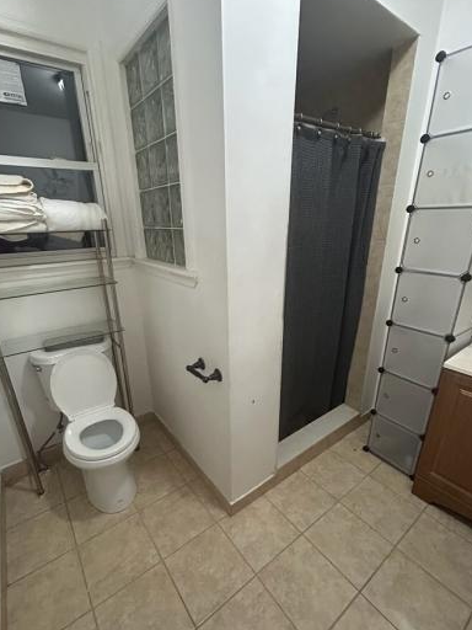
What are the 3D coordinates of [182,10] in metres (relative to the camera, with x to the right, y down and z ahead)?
(-0.19, -1.04, 1.07)

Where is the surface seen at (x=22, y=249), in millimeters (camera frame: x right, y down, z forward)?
(-1132, -342, 1536)

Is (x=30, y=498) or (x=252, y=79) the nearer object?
(x=252, y=79)

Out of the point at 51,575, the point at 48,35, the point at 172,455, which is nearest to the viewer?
the point at 51,575

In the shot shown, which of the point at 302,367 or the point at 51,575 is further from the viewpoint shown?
the point at 302,367

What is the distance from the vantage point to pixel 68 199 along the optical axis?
1629mm

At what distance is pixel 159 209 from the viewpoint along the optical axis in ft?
5.16

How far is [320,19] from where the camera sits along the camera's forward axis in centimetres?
142

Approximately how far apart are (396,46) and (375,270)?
3.61 ft

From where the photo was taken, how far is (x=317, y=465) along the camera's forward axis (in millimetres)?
1802

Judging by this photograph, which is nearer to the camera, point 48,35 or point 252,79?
point 252,79

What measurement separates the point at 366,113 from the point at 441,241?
100 centimetres

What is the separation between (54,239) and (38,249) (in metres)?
0.10

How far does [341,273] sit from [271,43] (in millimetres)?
1124

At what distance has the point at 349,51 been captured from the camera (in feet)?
5.53

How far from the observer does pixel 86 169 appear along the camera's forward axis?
1.65m

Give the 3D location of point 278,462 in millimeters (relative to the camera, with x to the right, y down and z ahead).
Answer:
(245, 865, 1684)

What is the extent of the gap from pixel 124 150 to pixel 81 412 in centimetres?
149

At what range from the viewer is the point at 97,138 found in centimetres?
164

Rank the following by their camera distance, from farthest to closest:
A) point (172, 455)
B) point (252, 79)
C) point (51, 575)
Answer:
point (172, 455) > point (51, 575) > point (252, 79)

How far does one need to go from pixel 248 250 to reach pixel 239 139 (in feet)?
1.20

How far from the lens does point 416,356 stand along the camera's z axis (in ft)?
5.33

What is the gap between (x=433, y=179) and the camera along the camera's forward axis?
4.95 feet
